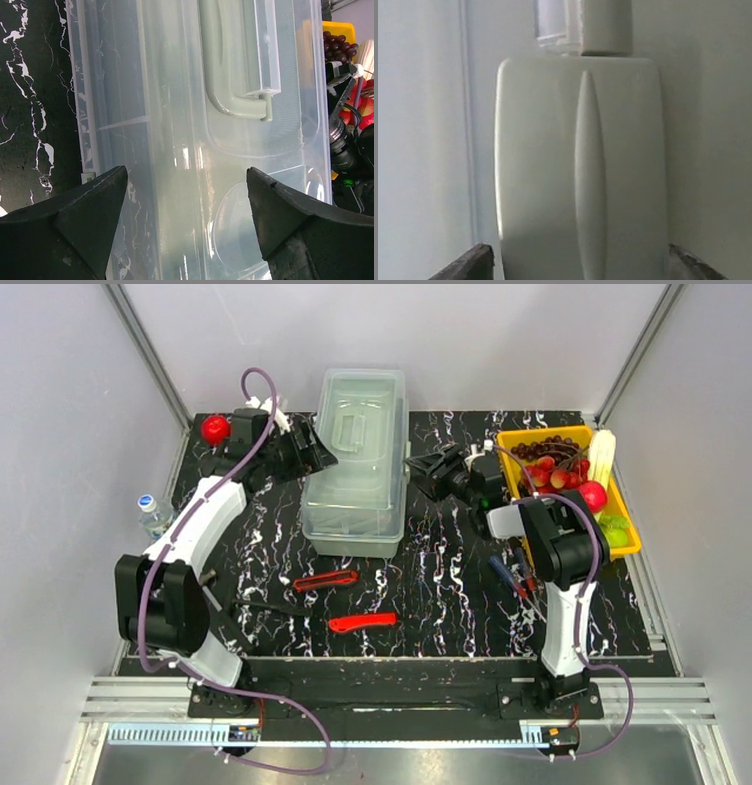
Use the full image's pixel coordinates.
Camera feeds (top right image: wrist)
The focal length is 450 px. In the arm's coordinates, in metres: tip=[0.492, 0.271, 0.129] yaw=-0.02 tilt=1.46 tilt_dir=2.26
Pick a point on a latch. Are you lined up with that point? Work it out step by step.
Latch: at (579, 207)
Where the gripper would land if it went straight down: (580, 258)
Offset right in the image ≈ 0.006 m
Offset up in the image ≈ 0.017 m
Image right, in the arm's axes = (cos(yaw), sin(yaw)) = (cos(-0.02), sin(-0.02)) = (1.000, -0.020)
Image up, in the arm's axes = (-sin(yaw), cos(yaw)) = (0.020, 1.000)
Move = offset right · image right + offset up · image up = 0.006 · (1.000, -0.020) + 0.017 · (0.020, 1.000) = (0.006, 0.017) m
New position = tip + move = (0.492, 0.271) + (0.006, 0.017) = (0.498, 0.288) m
Length of the move = √(0.006² + 0.017²) = 0.018 m
Lined up (within 0.02 m)? 0.018 < 0.02, so yes
